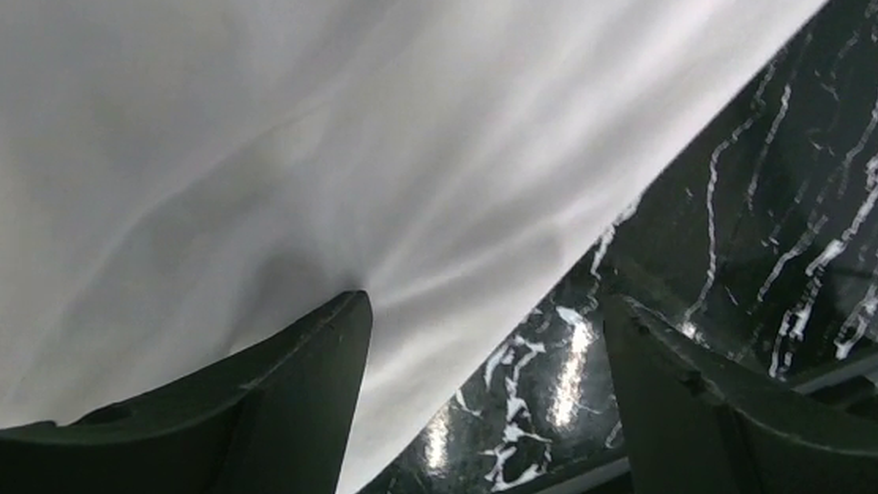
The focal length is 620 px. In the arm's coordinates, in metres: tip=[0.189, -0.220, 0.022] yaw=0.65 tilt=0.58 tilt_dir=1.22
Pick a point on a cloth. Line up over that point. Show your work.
Cloth: at (288, 76)
Where the gripper would land: (446, 270)
Offset right in the image ≈ -0.033 m
Offset up in the image ≈ 0.058 m
Image right, in the arm's axes = (cos(yaw), sin(yaw)) = (cos(0.65), sin(0.65)) = (0.796, 0.605)
Image up, in the arm's axes = (-sin(yaw), cos(yaw)) = (-0.605, 0.796)
Move = offset right · image right + offset up · image up = -0.033 · (0.796, 0.605) + 0.058 · (-0.605, 0.796) = (-0.061, 0.026) m
Target = tip + move = (0.189, -0.220) + (-0.061, 0.026) = (0.128, -0.194) m
Length of the move = √((-0.061)² + 0.026²) = 0.066 m
Lined up before the move (within 0.02 m)? 0.066 ≥ 0.02, so no
